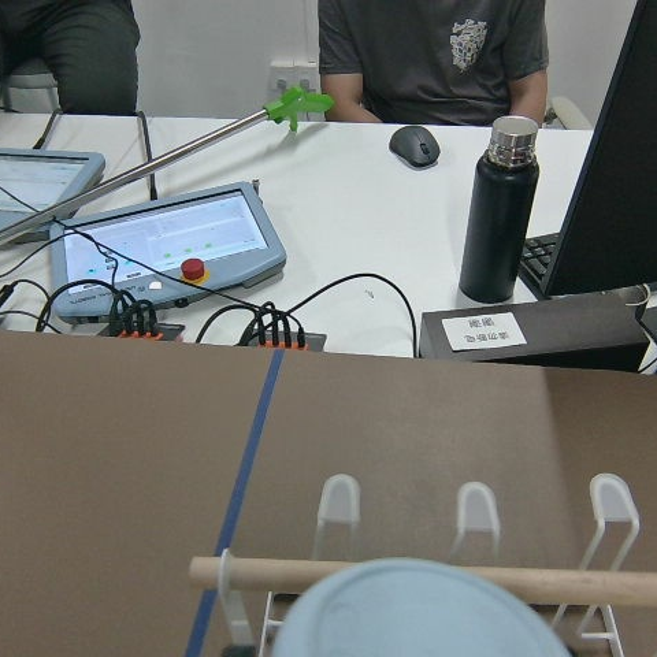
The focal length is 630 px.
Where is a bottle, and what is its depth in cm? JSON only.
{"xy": [507, 171], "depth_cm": 69.0}
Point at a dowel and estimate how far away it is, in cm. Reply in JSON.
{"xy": [534, 585], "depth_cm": 26.7}
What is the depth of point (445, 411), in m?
0.555
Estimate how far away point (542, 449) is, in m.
0.523
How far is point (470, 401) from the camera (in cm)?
56.2
